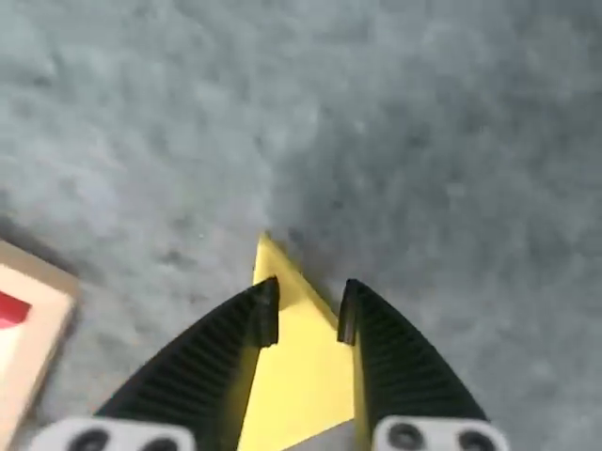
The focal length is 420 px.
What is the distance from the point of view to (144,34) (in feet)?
0.300

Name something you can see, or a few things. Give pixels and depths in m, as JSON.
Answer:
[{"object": "yellow triangle", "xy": [295, 377], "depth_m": 0.128}]

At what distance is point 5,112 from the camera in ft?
0.327

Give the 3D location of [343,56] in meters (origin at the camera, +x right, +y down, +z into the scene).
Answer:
(0.007, -0.037, 0.092)

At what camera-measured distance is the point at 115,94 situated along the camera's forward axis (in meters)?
0.097

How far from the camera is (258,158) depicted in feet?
0.338

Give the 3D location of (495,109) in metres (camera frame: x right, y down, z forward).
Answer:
(0.042, -0.026, 0.096)

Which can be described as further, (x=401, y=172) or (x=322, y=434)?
(x=322, y=434)

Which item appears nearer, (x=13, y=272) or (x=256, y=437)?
(x=13, y=272)

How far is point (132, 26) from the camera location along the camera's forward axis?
3.57 inches

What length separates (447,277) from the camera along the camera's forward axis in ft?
0.381

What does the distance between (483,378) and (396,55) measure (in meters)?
0.099

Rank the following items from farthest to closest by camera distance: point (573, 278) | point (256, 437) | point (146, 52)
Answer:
point (256, 437) → point (573, 278) → point (146, 52)

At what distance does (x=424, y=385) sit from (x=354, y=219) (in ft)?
0.141

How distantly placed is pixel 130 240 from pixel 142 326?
0.030 m

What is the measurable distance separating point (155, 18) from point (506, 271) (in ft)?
0.345

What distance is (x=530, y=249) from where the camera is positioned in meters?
0.112

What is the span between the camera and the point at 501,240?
0.111 metres
